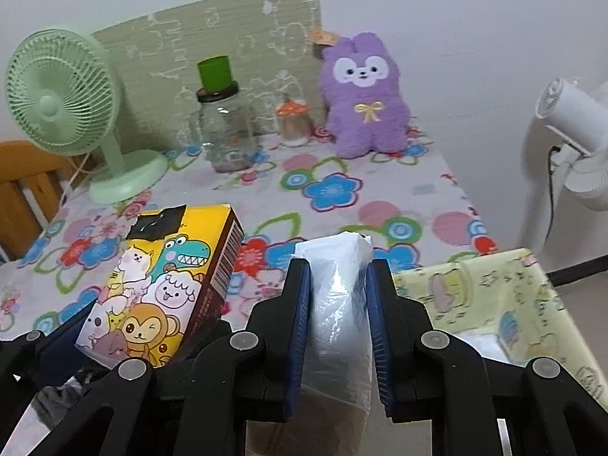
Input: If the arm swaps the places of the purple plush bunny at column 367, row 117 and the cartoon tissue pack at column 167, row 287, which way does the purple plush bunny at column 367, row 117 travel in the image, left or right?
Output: left
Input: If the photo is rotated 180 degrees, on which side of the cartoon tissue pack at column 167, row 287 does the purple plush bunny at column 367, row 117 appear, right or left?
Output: left
